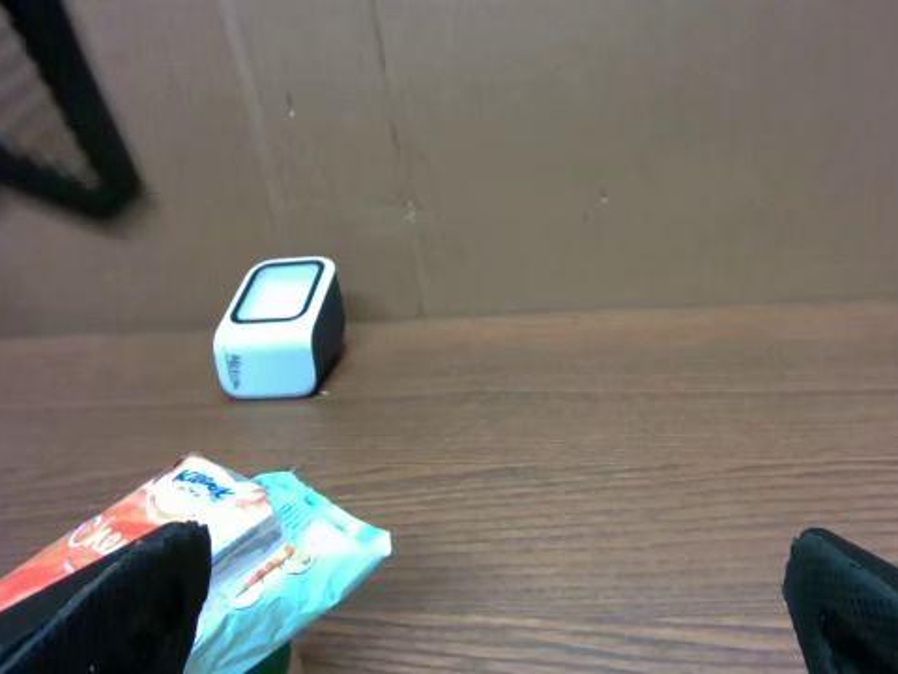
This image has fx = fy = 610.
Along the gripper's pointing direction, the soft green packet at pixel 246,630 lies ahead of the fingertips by 6 cm.
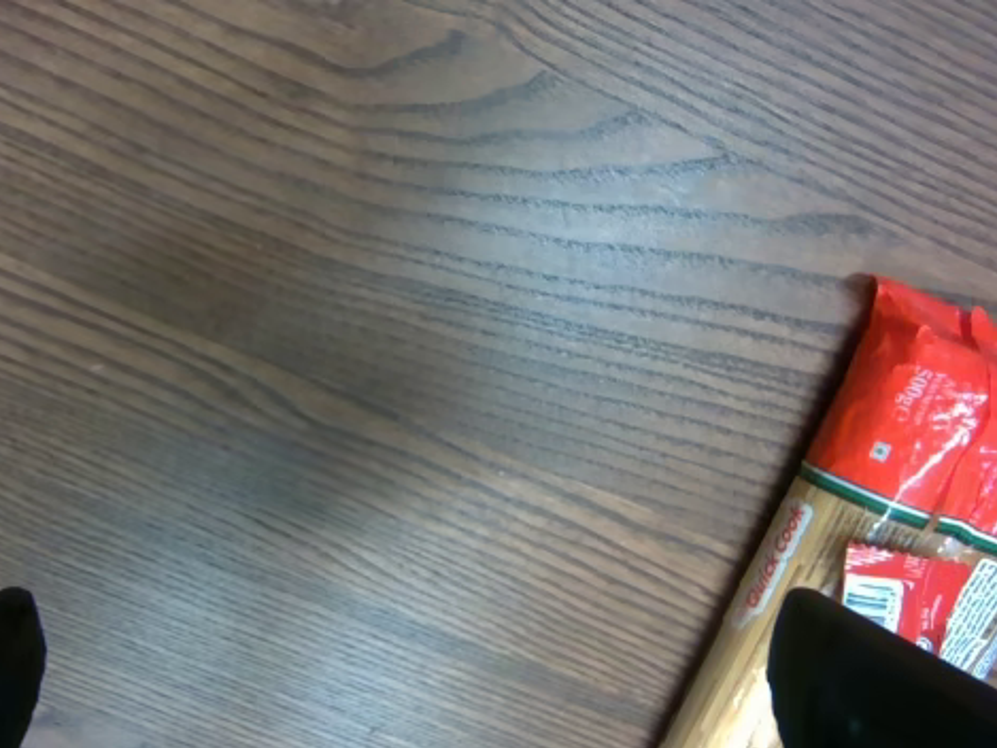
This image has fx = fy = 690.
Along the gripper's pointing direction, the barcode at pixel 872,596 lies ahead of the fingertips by 9 cm.
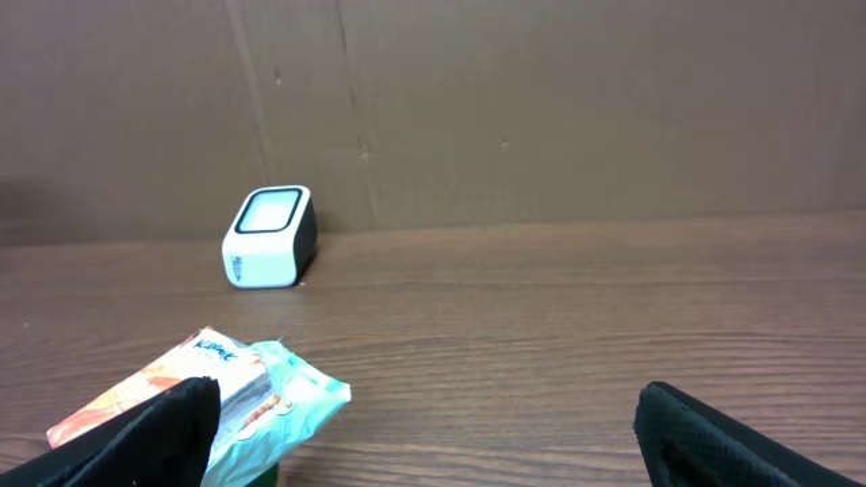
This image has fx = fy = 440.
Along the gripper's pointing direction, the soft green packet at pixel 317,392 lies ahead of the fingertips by 9 cm.
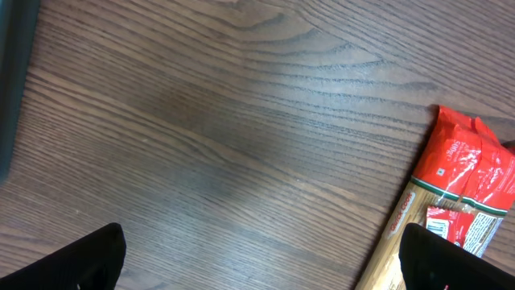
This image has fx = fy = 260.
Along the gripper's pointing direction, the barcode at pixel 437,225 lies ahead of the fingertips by 9 cm.
